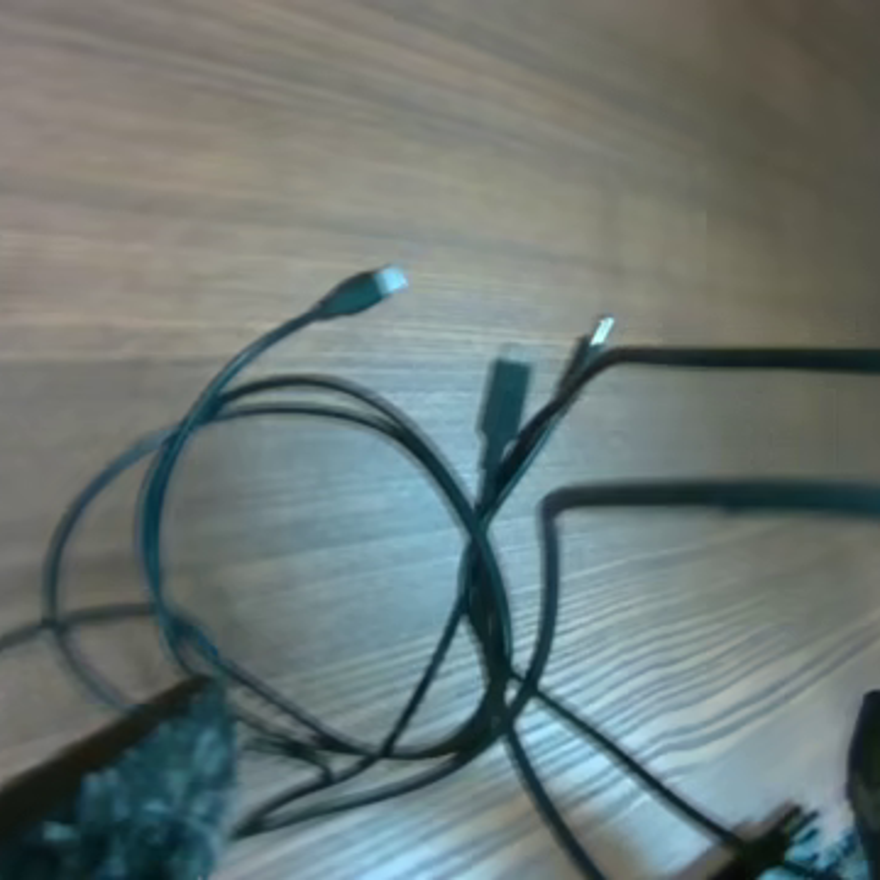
Q1. Is the plug @ (380, 289) still farther away than 20 inches along the line the tool tip is pointing?
A1. No.

Q2. Which way, and how far, should the hand shift sideways to be centered on the plug @ (380, 289) (inches)? Round it.
A2. 3 to the left

